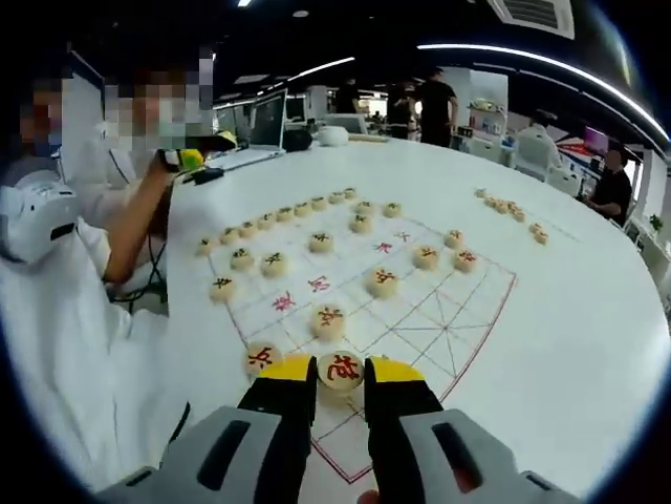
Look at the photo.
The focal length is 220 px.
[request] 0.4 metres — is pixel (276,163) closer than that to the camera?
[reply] no
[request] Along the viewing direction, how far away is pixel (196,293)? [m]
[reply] 0.188 metres
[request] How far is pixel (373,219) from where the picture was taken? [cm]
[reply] 29.6 centimetres
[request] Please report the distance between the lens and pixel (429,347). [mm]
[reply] 139 millimetres
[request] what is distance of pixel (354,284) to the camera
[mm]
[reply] 197 millimetres
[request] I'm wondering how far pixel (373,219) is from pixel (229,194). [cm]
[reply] 32.5 centimetres
